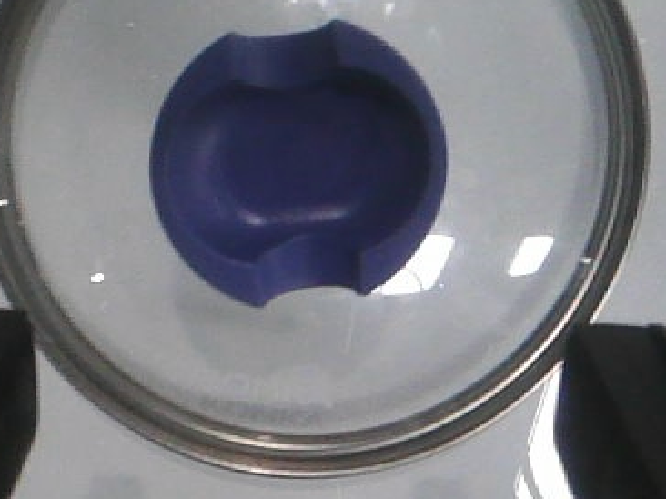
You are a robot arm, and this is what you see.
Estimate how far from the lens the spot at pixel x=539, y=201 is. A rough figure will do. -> 24 cm
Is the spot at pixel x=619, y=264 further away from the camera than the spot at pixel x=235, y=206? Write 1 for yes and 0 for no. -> 1
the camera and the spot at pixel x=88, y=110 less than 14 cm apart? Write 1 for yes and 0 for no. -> 0
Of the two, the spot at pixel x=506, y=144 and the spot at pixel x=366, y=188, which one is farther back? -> The spot at pixel x=506, y=144
